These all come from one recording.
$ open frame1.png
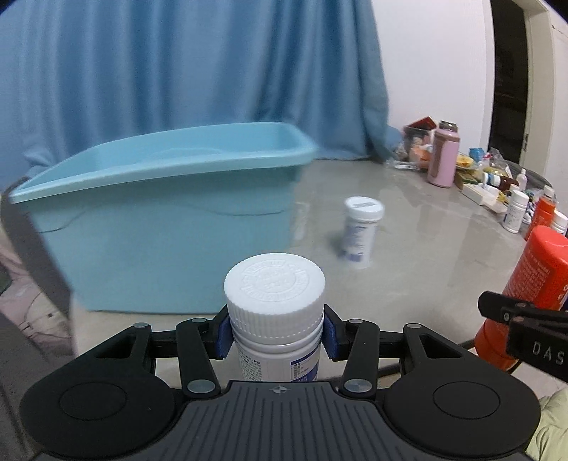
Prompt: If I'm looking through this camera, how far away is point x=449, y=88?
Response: 81.3 cm

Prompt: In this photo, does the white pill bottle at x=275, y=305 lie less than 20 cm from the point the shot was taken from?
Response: yep

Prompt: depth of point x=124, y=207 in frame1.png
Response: 19.2 cm

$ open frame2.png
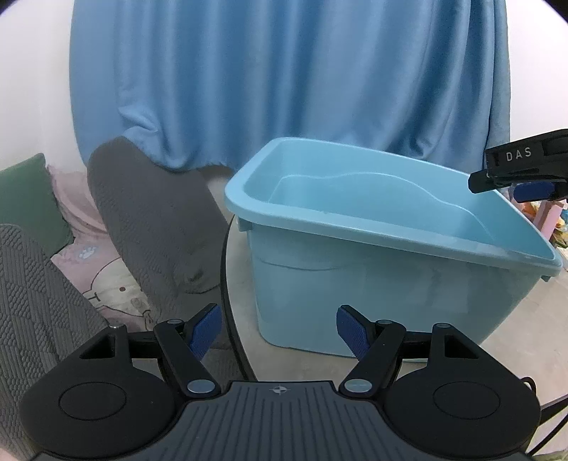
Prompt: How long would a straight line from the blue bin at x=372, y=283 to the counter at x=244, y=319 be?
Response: 17.0 cm

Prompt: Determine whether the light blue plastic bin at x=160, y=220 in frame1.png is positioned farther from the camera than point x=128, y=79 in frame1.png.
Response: nope

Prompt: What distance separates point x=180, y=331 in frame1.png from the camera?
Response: 9.2 cm

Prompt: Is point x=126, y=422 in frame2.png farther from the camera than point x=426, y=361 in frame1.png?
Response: nope

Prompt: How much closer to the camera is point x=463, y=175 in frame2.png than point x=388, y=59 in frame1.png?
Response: 42.8 cm

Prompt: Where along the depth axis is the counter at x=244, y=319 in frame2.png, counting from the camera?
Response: 30.7 cm

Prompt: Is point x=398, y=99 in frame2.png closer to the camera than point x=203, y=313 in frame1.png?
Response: nope

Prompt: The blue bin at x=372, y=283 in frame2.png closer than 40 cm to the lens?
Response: yep

